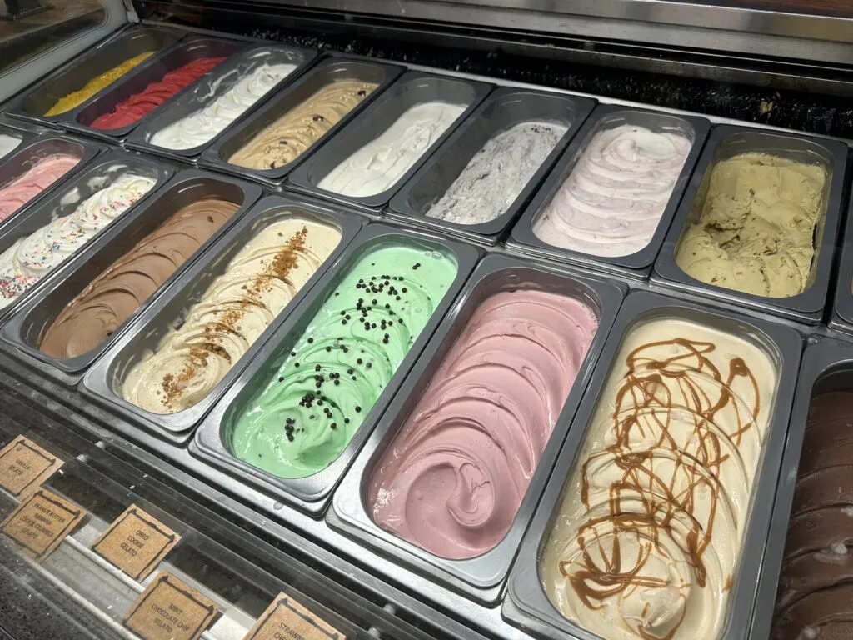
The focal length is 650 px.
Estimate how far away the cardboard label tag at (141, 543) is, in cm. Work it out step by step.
Endpoints: (155, 518), (113, 566)
Real span ≈ 5.5 cm
Span in the image = sqrt((155 - 113)^2 + (566 - 518)^2) = 64 px
Distance from the camera = focal length * real span / span in the image = 650 * 5.5 / 64 = 55.9 cm
